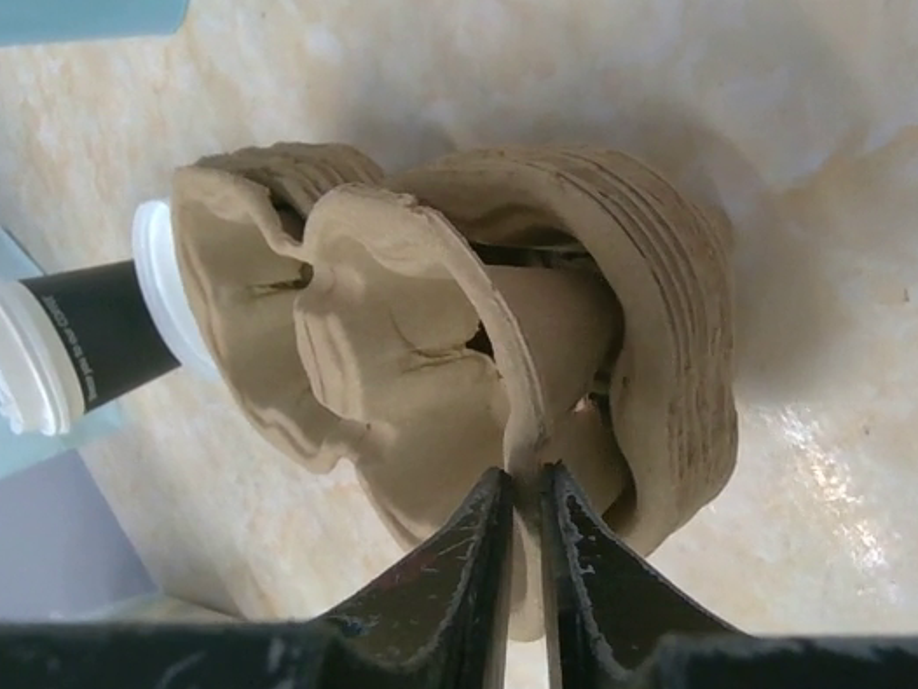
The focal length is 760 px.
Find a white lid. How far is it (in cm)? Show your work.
Location: (157, 272)
Opposite edges: (142, 204), (191, 368)
Span in pixels = sqrt((191 - 142)**2 + (368 - 204)**2) = 171 px
True span ~ 8.7 cm
Distance from the camera = focal length * true span / span in pixels = 760 * 8.7 / 171 = 38.7 cm
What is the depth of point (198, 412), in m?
0.567
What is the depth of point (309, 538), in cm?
51.3
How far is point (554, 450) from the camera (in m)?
0.151
